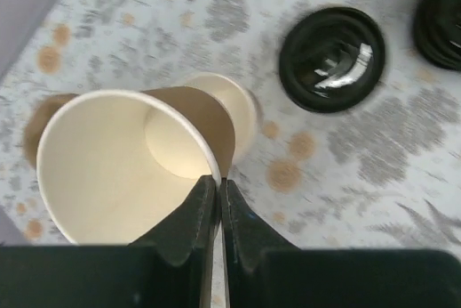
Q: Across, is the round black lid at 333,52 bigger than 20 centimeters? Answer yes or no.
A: no
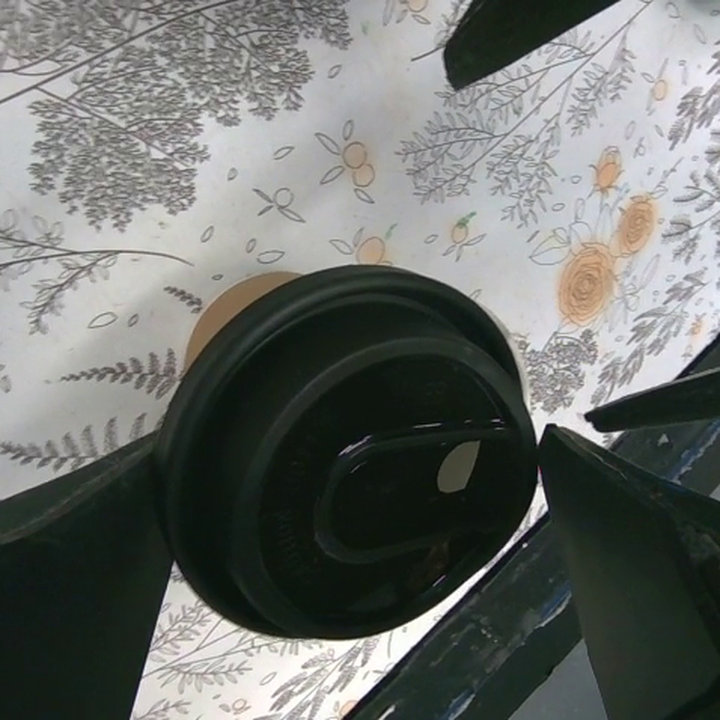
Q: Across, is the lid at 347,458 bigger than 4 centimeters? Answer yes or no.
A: yes
